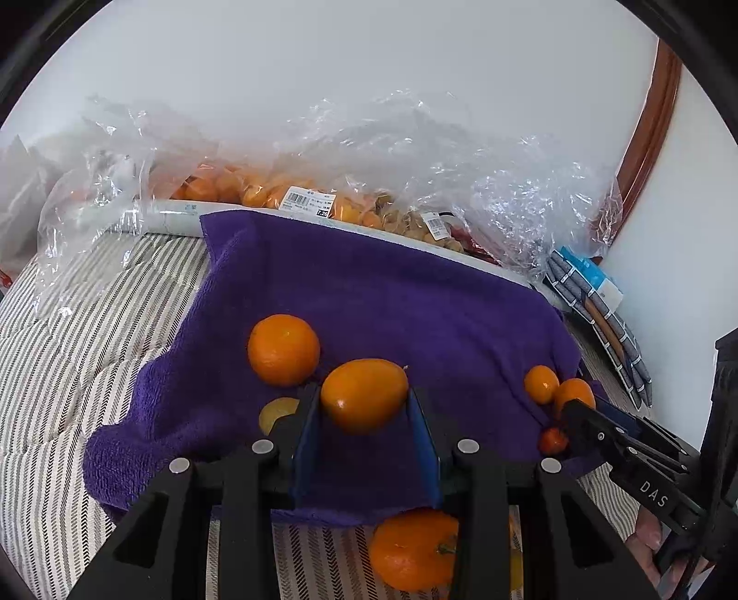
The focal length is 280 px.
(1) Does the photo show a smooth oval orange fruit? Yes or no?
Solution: yes
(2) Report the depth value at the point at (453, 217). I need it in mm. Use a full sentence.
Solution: The z-distance from the camera to the point at (453, 217) is 351 mm.
